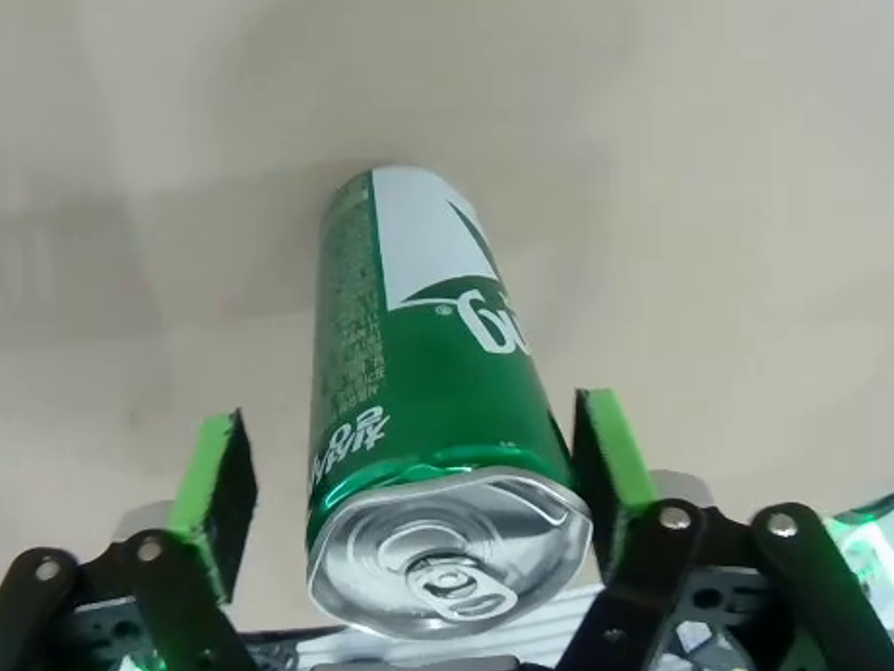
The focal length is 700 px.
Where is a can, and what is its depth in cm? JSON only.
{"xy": [448, 522], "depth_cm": 10.5}
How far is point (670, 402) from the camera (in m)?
0.27
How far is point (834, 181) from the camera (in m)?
0.23
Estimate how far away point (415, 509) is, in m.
0.10
